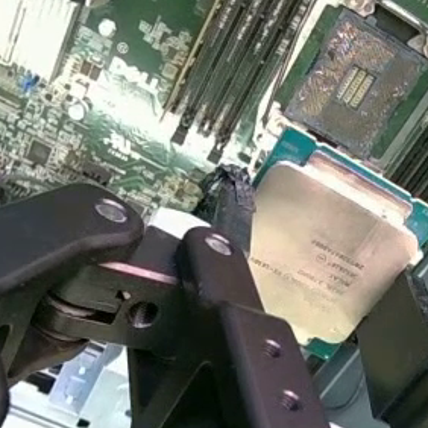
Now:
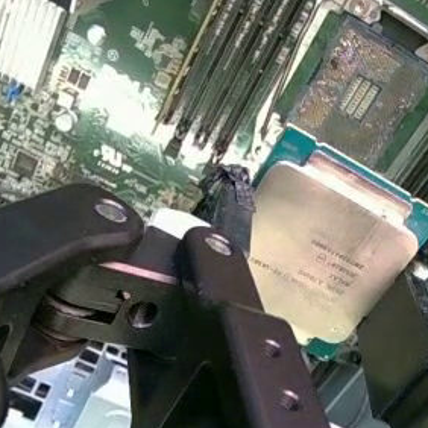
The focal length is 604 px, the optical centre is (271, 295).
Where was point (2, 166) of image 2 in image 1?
[17, 154]
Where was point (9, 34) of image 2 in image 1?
[26, 28]
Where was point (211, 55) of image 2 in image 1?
[215, 47]
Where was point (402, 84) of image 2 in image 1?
[396, 73]
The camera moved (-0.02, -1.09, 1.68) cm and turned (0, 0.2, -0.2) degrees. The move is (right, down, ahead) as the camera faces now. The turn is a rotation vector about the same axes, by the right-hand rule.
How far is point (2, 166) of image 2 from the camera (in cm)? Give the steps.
Match in image 1: (17, 154)
Lens distortion: small
With the camera's turn undone = (17, 154) rotated by (0, -0.2, 0.2) degrees = (15, 153)
Disparity in x = 15 - 2 = 13 px
Pixels from centre = 15 - 271 = -256 px
Depth = (focal length × move right - pixels from centre × move ahead) / disparity = (604 × (-0.02) - (-256) × 1.68) / 13 = (-12.08 - (-430.08)) / 13 = 418 / 13 = 32.2 cm
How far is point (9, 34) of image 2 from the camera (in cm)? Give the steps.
Match in image 1: (26, 28)
Lens distortion: small
With the camera's turn undone = (26, 28) rotated by (0, -0.2, 0.2) degrees = (24, 27)
Disparity in x = 24 - 9 = 15 px
Pixels from centre = 24 - 271 = -247 px
Depth = (focal length × move right - pixels from centre × move ahead) / disparity = (604 × (-0.02) - (-247) × 1.68) / 15 = (-12.08 - (-414.96)) / 15 = 402.88 / 15 = 26.9 cm
